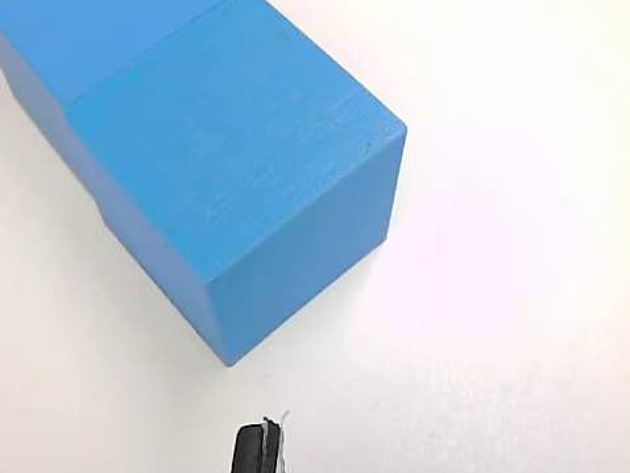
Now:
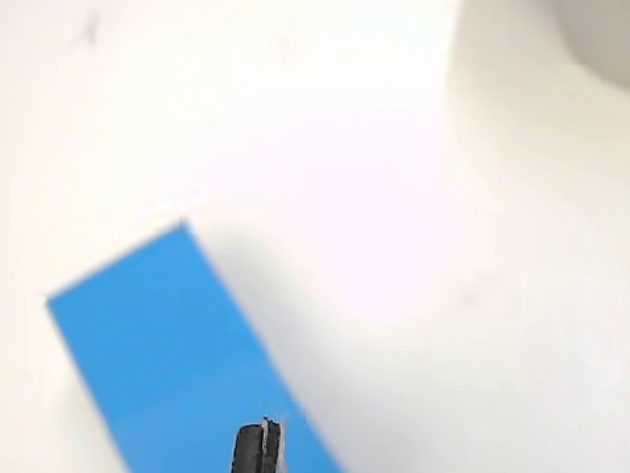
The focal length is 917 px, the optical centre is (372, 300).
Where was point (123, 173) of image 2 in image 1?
out of view
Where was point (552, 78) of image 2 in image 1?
out of view
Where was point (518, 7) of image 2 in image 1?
out of view
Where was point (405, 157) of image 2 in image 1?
out of view
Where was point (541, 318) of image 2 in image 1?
out of view
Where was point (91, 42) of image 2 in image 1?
out of view
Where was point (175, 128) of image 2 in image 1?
out of view
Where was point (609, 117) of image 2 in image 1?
out of view
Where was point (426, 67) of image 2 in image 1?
out of view
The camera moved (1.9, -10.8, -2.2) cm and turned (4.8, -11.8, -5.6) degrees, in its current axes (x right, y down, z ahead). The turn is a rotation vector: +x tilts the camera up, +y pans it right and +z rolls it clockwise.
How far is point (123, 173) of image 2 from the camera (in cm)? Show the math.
Match in image 1: out of view, so can't triangulate
Estimated depth ≈ 31.9 cm
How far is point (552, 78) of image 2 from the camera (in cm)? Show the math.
Match in image 1: out of view, so can't triangulate
Estimated depth ≈ 32.2 cm
